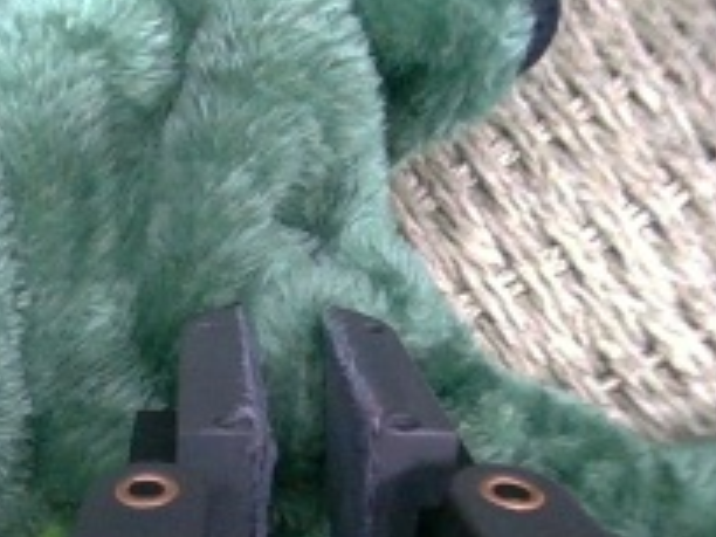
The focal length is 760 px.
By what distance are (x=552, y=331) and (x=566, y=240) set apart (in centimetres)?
1.9

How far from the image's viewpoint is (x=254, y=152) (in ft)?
0.356

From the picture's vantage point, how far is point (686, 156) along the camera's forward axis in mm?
171

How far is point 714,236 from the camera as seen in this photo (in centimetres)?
16.7

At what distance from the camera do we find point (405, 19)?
0.386ft

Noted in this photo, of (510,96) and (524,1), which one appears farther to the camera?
(510,96)

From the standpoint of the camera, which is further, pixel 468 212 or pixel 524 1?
pixel 468 212

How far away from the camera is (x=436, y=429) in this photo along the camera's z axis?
3.14 inches

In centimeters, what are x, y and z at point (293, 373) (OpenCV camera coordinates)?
(-0.9, 1.4, 10.3)

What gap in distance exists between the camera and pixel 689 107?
0.571ft

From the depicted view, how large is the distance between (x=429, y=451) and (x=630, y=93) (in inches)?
4.73

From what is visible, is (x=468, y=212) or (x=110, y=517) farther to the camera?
(x=468, y=212)

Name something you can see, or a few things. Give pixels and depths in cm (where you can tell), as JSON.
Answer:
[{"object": "furry cloth", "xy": [50, 166]}, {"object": "basket wall", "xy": [679, 198], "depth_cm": 16.9}]

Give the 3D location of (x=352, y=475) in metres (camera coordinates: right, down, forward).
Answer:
(-0.001, 0.023, 0.084)

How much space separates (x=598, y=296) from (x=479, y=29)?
6.6 cm

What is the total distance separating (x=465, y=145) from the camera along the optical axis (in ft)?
0.557

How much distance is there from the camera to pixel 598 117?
6.80 inches

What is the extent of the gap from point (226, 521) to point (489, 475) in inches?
1.05
